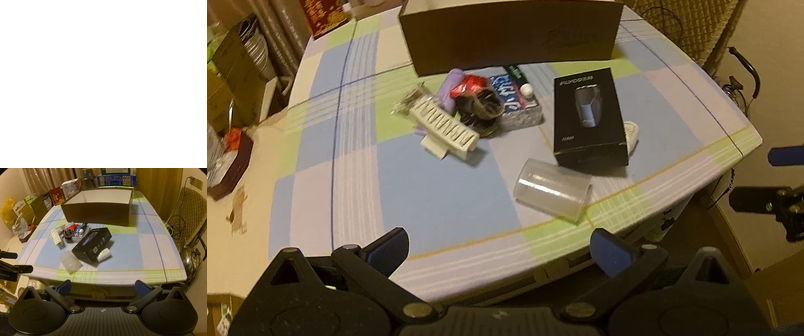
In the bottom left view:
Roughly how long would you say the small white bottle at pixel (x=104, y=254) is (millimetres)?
49 mm
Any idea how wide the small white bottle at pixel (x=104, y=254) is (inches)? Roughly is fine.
1 in
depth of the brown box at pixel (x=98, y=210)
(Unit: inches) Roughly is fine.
15 in
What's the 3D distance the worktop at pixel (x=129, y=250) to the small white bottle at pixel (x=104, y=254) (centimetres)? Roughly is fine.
9 cm
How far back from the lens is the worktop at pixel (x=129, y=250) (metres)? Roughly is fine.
0.34 m
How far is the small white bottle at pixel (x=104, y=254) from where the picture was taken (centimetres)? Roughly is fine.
31 cm
